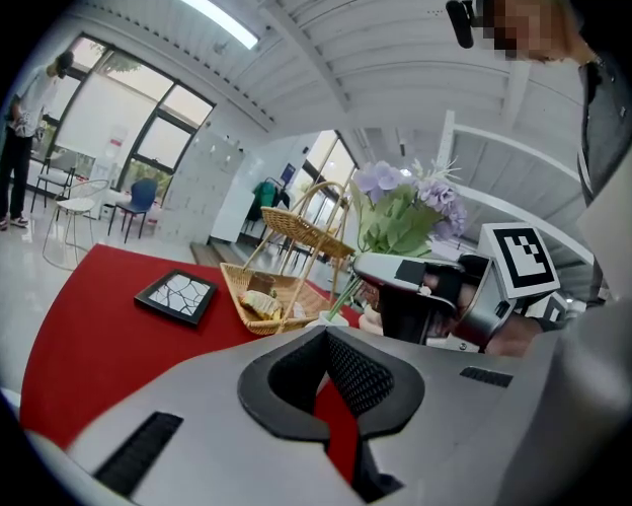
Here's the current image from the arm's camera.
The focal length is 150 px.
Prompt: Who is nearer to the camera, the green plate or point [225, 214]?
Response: Not in view.

Prompt: depth check: point [370, 181] beyond point [193, 266]?
Response: No.

